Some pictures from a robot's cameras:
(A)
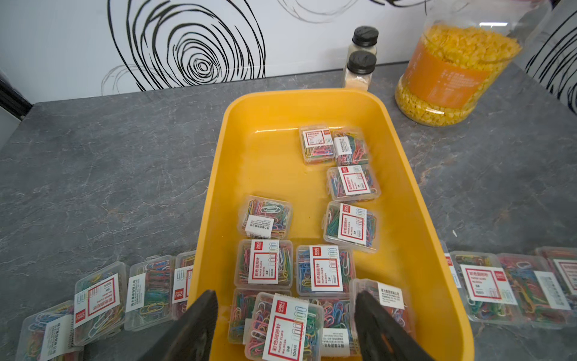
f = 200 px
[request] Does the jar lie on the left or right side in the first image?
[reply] Right.
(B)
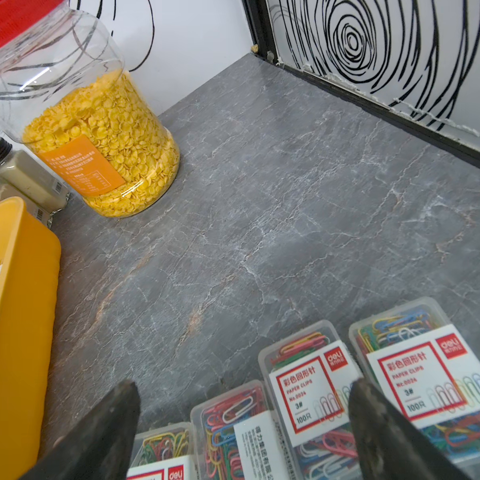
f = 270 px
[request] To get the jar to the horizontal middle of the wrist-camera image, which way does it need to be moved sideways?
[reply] Right.
